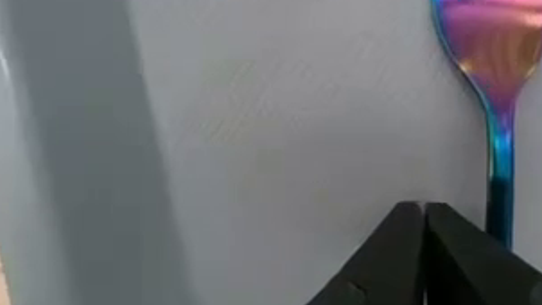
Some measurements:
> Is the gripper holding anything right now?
Nothing that can clearly be seen
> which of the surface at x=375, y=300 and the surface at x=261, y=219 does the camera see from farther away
The surface at x=261, y=219.
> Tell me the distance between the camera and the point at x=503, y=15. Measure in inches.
4.2 inches.
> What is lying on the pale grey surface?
A shiny, rainbow-coloured utensil is lying on the grey surface.
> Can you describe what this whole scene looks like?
A close-up view shows a plain, pale grey surface with a darker grey band on the left. A shiny piece of cutlery in rainbow colours lies along the right side, its head cut off by the top of the photo. Black gripper fingers reach in from the bottom right.
